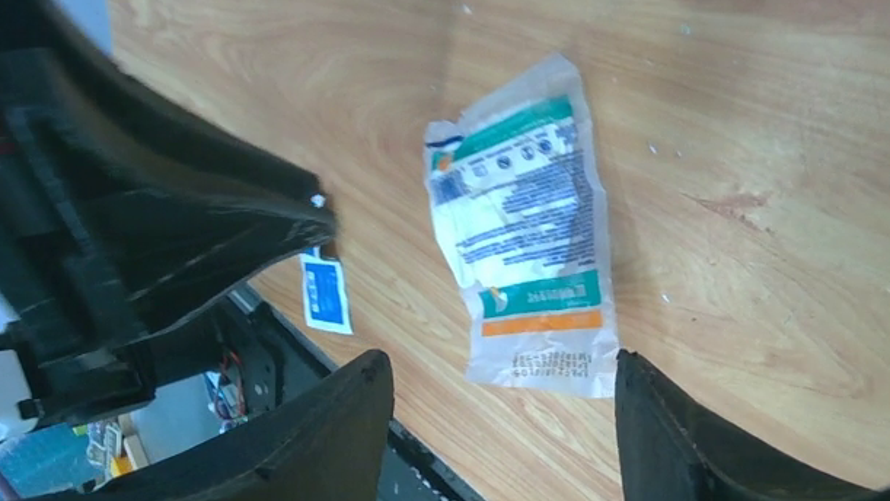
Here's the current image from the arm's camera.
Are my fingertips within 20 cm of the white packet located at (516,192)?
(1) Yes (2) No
(1) Yes
